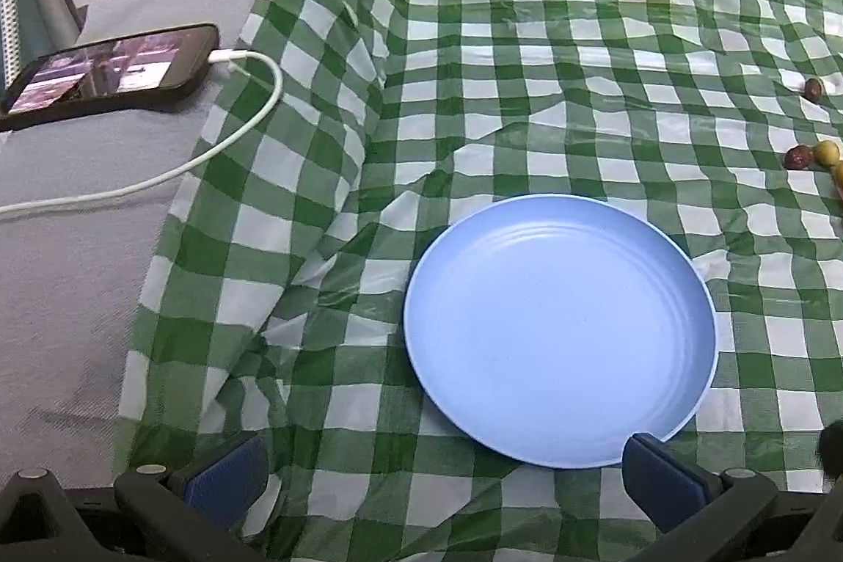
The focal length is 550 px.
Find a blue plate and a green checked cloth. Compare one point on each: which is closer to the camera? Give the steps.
Blue plate: at (560, 329), depth ≈ 34.7 cm
Green checked cloth: at (589, 5), depth ≈ 54.6 cm
Compare the depths: 34.7 < 54.6
Answer: blue plate
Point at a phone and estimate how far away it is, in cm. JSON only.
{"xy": [141, 71], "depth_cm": 26.9}
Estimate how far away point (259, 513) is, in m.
0.260
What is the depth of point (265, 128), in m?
0.325
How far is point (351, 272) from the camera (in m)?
0.377
